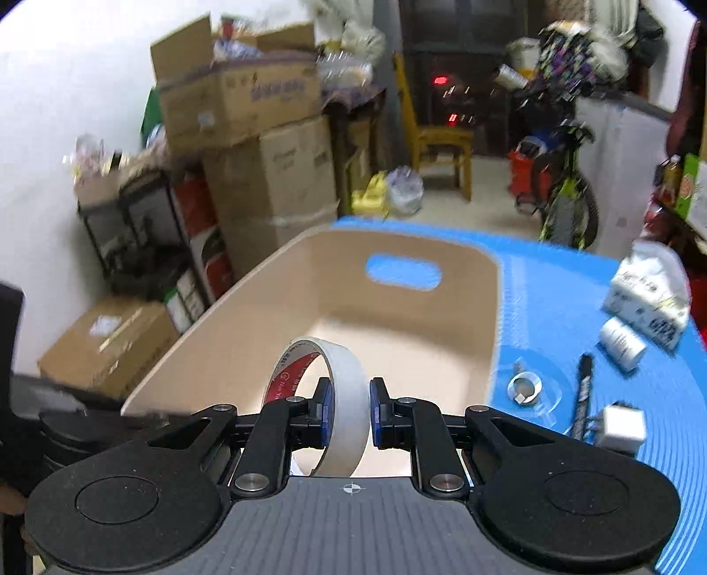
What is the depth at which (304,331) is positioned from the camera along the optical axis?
366 mm

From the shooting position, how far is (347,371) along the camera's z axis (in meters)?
0.12

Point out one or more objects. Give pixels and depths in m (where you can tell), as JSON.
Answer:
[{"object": "black marker", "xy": [583, 394], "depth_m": 0.261}, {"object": "tissue pack", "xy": [650, 292]}, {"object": "small clear tape roll", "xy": [526, 387]}, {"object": "white tape roll", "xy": [347, 389], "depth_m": 0.119}, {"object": "white cube", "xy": [621, 427], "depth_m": 0.203}, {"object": "white jar", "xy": [621, 343], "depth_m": 0.282}]

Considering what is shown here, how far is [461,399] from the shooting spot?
0.959 feet

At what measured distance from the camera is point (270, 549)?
0.04 m

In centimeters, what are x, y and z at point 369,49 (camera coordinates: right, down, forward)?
(8.7, -134.6, 130.3)

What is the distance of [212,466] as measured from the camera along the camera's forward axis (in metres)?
0.07

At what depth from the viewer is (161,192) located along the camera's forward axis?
844 mm

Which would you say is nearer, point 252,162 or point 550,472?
point 550,472

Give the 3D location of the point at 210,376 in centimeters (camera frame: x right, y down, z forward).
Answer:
(-11.3, 5.1, 24.5)

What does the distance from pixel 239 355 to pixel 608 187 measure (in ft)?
4.97

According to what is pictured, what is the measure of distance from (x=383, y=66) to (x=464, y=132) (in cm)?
61.8

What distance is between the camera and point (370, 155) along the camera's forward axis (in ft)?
5.35

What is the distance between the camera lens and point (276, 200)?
0.90 meters

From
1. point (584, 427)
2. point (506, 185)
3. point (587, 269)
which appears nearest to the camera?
point (584, 427)

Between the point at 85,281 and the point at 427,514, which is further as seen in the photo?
the point at 85,281

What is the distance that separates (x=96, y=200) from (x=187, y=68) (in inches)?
17.68

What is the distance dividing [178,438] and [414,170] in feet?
6.55
